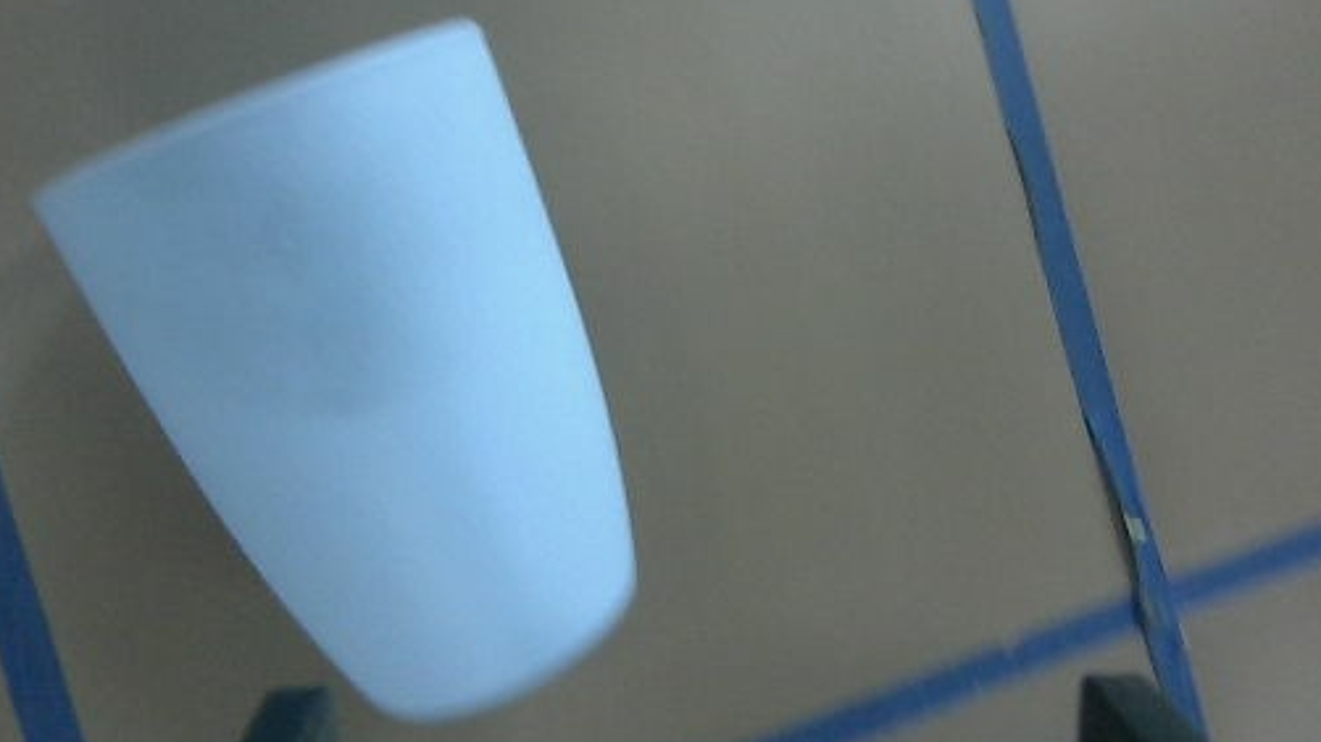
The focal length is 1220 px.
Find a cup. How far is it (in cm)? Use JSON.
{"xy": [319, 272], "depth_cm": 19.1}
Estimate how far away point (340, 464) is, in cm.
20.0
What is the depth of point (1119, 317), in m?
0.295
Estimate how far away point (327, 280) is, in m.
0.192
